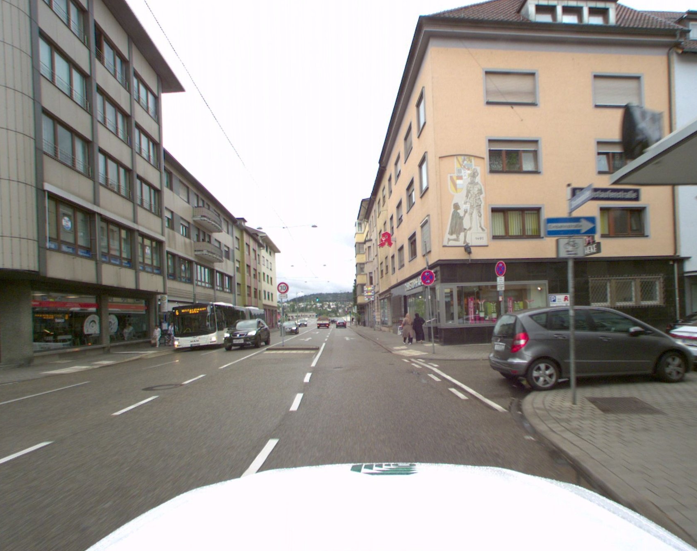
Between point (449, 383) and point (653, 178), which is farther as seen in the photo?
point (449, 383)

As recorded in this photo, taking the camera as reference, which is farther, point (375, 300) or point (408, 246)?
point (375, 300)

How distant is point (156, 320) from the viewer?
28.0m

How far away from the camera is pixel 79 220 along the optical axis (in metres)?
19.9

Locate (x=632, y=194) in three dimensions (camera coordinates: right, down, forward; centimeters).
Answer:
(433, -122, 588)

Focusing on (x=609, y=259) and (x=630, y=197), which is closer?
(x=630, y=197)

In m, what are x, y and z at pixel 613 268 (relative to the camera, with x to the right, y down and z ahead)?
(12.62, -0.34, 18.14)

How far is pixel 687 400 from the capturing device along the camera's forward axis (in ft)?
18.0

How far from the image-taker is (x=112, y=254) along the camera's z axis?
70.9 ft

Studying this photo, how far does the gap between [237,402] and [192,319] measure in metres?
20.3

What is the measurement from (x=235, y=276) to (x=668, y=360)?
156ft

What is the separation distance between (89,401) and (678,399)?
1033cm

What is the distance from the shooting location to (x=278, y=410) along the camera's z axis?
21.7 ft

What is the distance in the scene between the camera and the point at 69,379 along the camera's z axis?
12097 millimetres

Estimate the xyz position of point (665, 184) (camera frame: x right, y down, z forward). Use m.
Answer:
(3.85, -1.09, 4.67)

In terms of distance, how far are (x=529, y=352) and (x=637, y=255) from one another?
15.2m

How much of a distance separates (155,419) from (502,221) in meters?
16.8

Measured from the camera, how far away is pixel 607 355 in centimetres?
717

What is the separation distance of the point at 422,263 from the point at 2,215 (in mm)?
17309

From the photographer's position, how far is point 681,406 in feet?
16.8

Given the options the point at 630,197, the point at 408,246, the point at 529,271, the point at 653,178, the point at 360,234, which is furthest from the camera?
the point at 360,234

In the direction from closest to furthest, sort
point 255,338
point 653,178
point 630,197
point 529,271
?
point 653,178, point 630,197, point 529,271, point 255,338

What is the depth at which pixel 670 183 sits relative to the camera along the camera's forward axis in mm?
4601
